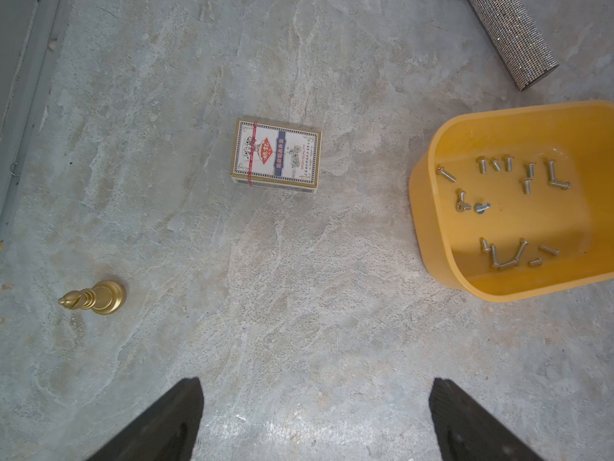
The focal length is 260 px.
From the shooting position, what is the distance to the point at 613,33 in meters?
0.344

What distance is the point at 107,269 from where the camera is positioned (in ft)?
0.825

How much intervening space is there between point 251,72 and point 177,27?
0.091m

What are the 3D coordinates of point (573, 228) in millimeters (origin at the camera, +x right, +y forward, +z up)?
(318, 292, 2)

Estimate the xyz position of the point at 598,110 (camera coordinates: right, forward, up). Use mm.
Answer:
(298, 254, 115)

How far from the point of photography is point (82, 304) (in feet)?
0.679

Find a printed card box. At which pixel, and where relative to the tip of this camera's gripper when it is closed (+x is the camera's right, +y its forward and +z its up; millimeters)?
(276,152), offset (-35, 171, 127)

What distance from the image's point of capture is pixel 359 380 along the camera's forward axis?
0.251 metres

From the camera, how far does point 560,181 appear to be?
300 mm

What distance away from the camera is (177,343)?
24.5cm

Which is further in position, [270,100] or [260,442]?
[270,100]

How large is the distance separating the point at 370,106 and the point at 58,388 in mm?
401

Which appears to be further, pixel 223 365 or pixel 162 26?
pixel 162 26

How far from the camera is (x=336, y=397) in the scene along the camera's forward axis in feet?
0.811

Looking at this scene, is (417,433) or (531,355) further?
(531,355)

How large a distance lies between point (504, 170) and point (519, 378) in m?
0.218

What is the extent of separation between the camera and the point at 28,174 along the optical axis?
0.260 metres

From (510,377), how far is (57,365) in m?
0.445
